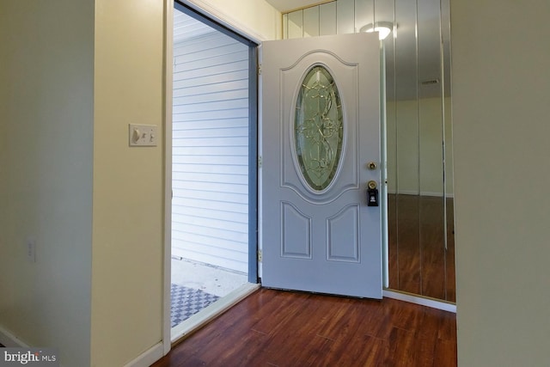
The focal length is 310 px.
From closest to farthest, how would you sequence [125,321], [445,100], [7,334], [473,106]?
1. [473,106]
2. [125,321]
3. [7,334]
4. [445,100]

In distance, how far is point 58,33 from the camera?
1521 mm

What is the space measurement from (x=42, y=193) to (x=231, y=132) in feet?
5.86

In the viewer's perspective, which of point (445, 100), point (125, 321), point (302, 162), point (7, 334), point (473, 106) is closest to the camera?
point (473, 106)

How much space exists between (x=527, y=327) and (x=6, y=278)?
2469 millimetres

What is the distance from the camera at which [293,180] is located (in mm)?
2566

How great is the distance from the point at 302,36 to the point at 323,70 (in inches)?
19.6

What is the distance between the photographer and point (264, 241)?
263 cm

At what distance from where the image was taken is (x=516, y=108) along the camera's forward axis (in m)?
0.64

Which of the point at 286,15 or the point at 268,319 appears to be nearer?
the point at 268,319

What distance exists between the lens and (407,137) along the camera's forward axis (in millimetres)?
2338

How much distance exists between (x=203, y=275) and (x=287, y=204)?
1.24 meters

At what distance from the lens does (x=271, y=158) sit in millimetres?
2613

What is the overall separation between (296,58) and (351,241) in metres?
1.55

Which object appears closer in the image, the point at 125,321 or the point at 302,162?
the point at 125,321

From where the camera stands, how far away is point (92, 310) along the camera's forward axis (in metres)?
1.38

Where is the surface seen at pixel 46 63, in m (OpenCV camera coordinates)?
(-1.18, -0.62, 1.59)

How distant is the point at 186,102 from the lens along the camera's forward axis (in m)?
3.46

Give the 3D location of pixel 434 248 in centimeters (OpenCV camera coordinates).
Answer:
(119, 49, 228)

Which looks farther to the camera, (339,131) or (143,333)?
(339,131)

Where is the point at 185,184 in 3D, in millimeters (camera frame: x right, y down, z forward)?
(-1047, 10, 3570)

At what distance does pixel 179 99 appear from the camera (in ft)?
11.5

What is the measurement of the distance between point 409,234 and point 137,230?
1.94 meters
